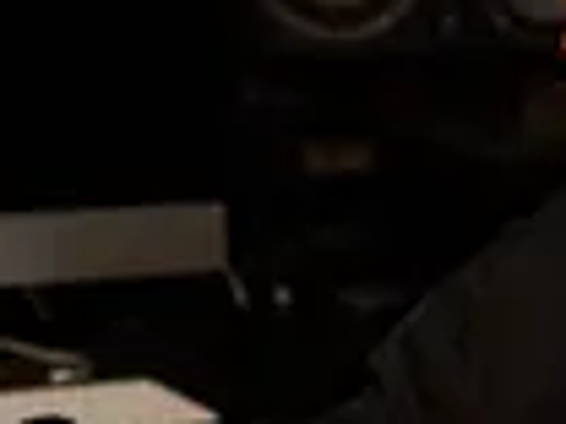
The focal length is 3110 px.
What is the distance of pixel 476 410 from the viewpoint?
5.00ft

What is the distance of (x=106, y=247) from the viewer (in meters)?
2.62

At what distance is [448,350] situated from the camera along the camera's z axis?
1552mm

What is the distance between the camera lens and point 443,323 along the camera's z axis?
5.13 feet

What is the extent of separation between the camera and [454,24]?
291 centimetres

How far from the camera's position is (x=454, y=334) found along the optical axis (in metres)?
1.56

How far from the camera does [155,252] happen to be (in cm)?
265
